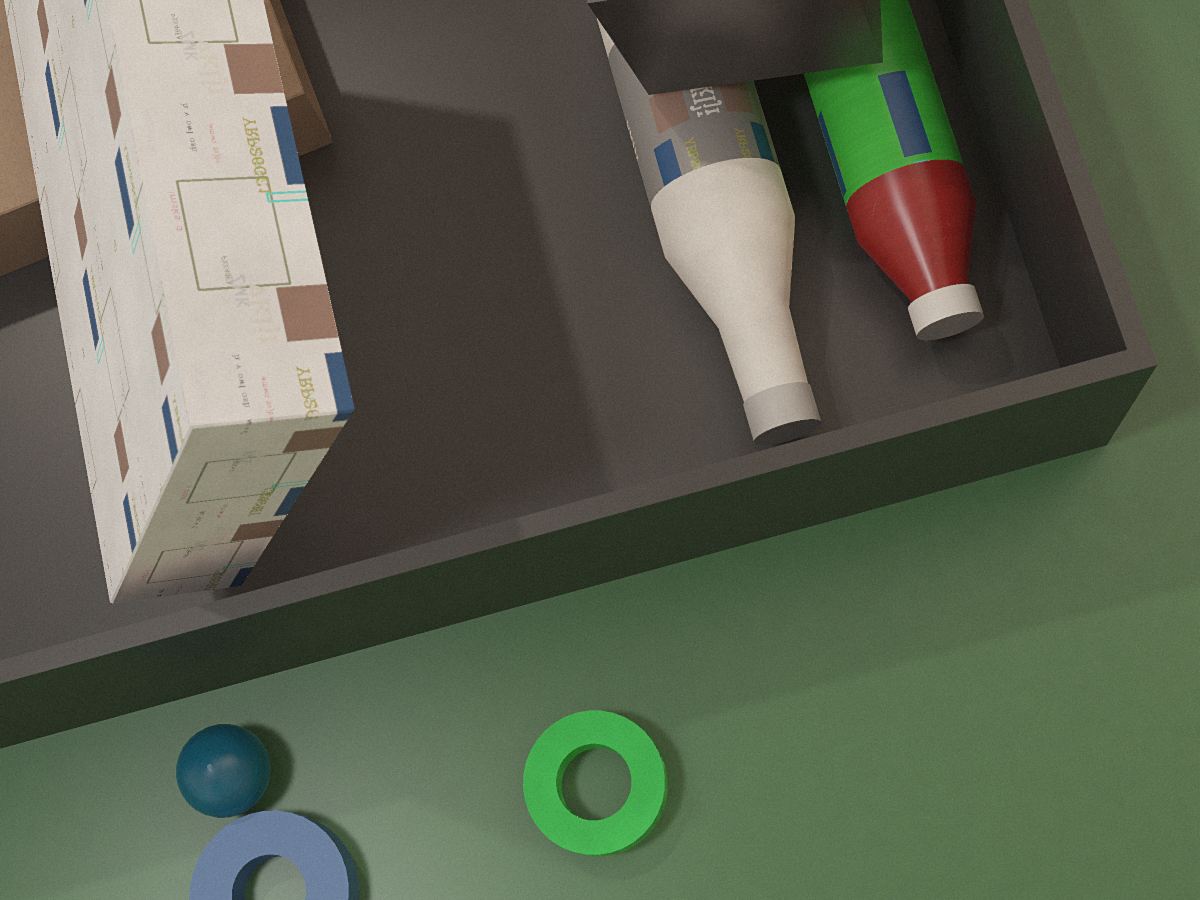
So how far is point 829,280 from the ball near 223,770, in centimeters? Approx. 34.3 cm
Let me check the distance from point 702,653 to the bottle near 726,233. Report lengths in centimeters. Approx. 18.2 cm
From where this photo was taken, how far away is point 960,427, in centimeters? Approx. 72.1 cm
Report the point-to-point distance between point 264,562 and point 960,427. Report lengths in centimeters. Approx. 32.0 cm
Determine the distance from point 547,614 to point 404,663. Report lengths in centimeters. Approx. 6.7 cm
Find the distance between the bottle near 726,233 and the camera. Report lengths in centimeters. Approx. 80.0 cm
